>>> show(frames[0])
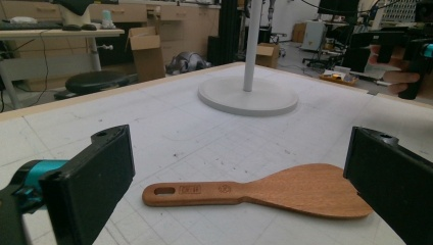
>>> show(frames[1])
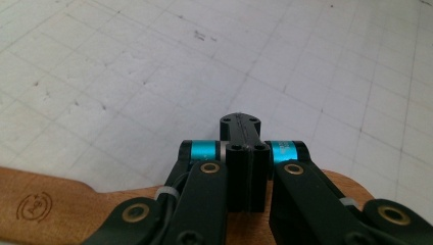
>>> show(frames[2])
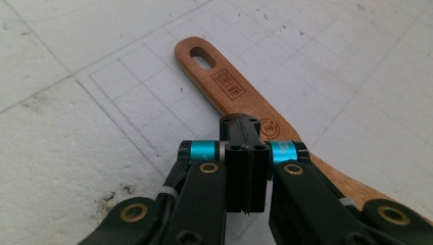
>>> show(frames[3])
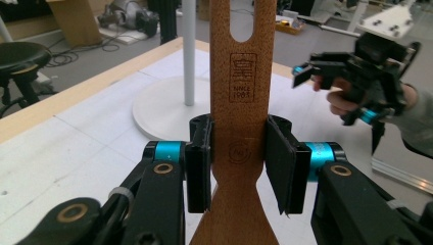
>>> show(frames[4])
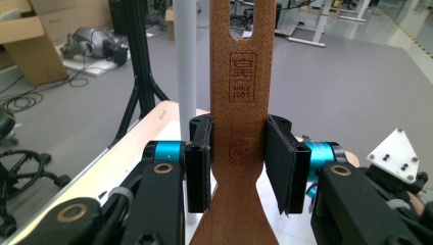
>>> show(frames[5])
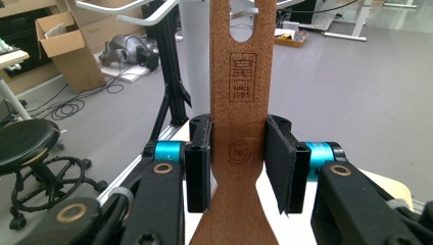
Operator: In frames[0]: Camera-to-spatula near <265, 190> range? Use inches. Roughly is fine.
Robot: That's 9 inches.
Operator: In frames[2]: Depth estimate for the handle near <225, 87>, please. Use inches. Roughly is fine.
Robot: Roughly 5 inches.
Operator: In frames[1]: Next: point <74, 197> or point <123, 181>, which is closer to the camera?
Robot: Point <74, 197> is closer.
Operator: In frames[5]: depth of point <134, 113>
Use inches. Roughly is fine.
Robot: Around 69 inches.
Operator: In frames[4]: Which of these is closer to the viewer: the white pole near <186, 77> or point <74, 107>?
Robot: I'd say the white pole near <186, 77>.
